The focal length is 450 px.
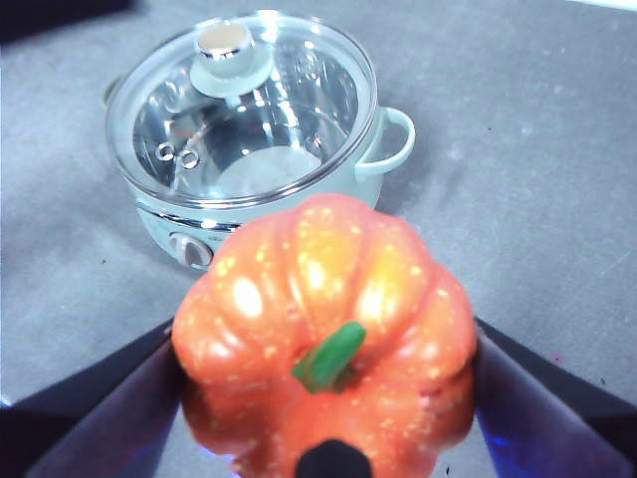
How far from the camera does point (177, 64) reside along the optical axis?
0.454 metres

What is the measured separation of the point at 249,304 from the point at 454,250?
1.282ft

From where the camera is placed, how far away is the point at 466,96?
1.882 feet

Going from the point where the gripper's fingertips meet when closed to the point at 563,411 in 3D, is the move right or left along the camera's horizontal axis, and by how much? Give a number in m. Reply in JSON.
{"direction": "right", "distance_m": 0.037}

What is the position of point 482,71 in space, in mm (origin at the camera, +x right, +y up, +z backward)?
(206, 220, -596)

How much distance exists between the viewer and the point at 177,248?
378mm

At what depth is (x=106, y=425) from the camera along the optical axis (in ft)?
0.181

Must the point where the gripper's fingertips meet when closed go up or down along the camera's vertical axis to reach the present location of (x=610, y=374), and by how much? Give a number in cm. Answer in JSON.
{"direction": "down", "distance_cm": 8.9}

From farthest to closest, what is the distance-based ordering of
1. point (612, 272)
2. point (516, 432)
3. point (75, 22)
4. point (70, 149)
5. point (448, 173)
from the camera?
point (75, 22) > point (70, 149) > point (448, 173) > point (612, 272) > point (516, 432)

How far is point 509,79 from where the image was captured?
0.582 m

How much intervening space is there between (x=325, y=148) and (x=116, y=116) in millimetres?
210

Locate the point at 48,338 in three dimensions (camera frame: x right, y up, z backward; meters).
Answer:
(-0.273, -0.099, -0.442)

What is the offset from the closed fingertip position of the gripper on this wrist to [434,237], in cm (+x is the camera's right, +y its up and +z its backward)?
(11.2, 2.6, -33.0)

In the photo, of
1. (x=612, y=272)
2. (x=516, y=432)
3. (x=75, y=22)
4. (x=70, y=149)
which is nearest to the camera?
(x=516, y=432)

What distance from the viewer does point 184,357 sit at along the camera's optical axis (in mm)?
94

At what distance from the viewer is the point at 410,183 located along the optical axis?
0.506 meters

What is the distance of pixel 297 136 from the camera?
1.690ft

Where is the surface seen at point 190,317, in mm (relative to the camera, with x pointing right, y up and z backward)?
(-29, -17, -96)

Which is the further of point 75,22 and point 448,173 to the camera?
point 75,22

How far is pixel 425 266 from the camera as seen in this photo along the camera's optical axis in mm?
102

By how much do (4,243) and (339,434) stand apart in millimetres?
560

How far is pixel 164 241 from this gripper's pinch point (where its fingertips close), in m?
0.293

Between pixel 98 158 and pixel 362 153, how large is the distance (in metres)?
0.378

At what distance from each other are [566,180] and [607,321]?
16.1 centimetres

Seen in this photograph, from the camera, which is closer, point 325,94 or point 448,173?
point 325,94

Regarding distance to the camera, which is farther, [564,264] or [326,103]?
[326,103]

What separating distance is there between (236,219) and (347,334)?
271 millimetres
